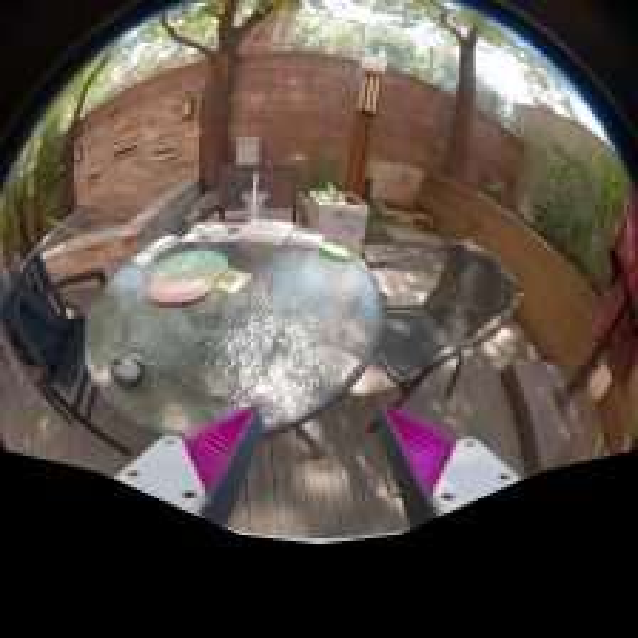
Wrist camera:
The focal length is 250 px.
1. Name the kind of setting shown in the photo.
An outdoor patio with a wooden deck
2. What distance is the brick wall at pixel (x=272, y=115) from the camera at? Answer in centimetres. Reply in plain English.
The range from the camera to the brick wall at pixel (x=272, y=115) is 247 cm.
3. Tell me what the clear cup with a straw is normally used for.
It is normally used for holding a cold drink that is sipped through the straw.
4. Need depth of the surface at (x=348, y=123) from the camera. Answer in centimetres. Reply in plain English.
The range from the camera to the surface at (x=348, y=123) is 268 cm.
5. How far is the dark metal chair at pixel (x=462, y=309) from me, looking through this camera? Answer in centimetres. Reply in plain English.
The depth of the dark metal chair at pixel (x=462, y=309) is 93 cm.
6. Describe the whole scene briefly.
A round glass-topped table stands on a sunny wooden deck, with dark chairs around it and papers, a cup and a flat round pastel-coloured item on top. Behind it are tall walls, trees and other greenery. Two gripper fingers with magenta inner faces reach in from the bottom of the view.
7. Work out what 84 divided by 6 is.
84 divided by 6 is 14.
